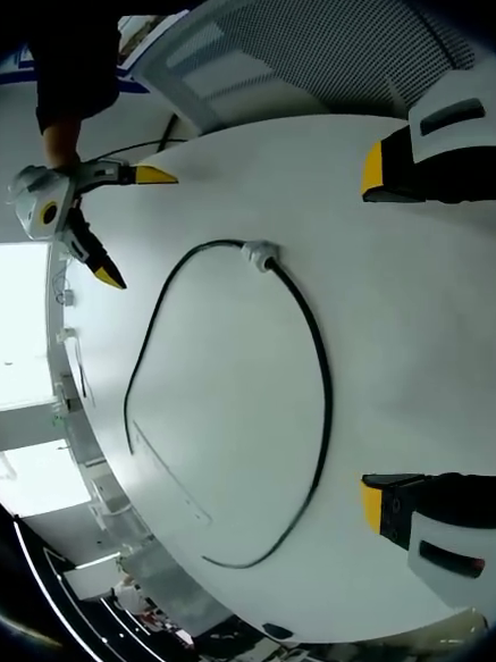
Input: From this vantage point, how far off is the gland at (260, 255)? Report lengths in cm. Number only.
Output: 19.1
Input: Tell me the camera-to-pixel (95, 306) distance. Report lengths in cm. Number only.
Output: 64.4
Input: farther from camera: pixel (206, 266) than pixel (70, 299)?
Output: No.
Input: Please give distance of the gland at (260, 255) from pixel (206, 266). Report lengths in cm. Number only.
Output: 9.5
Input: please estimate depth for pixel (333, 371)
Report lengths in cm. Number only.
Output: 17.6
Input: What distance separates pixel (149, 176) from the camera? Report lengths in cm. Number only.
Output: 22.0
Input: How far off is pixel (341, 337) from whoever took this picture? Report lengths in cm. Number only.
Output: 17.0
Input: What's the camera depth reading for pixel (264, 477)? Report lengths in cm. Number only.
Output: 23.1
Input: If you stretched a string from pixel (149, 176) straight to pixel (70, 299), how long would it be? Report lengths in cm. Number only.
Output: 120.9
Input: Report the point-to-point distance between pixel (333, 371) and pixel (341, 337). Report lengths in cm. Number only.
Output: 2.8
